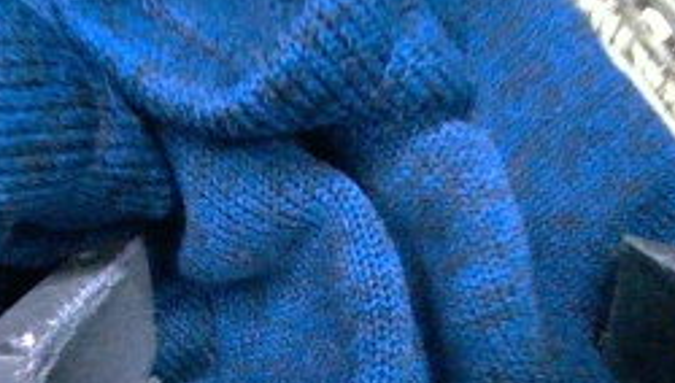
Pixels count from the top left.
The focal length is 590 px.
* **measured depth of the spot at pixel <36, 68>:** 2.8in
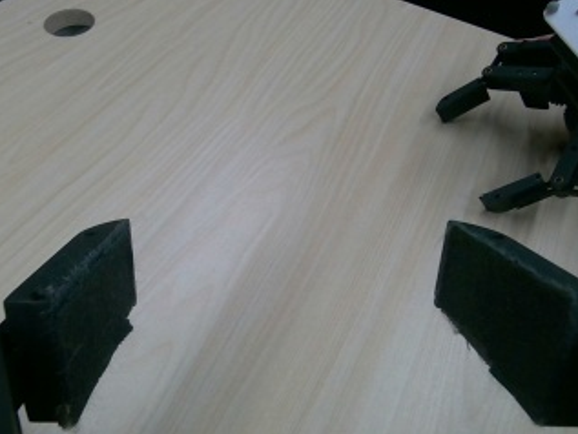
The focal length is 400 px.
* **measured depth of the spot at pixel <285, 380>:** 9.0in
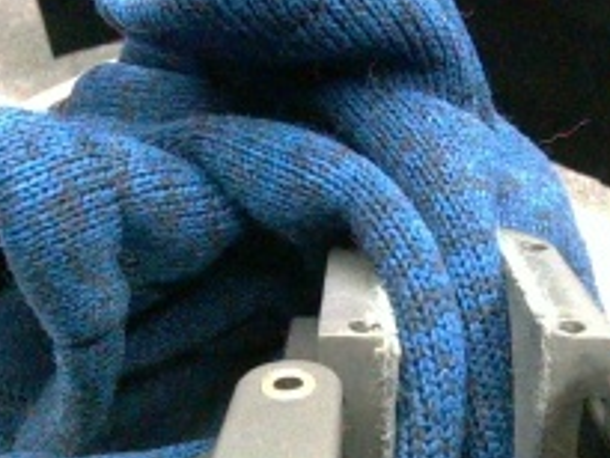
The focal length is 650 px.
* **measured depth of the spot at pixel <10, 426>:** 4.6in
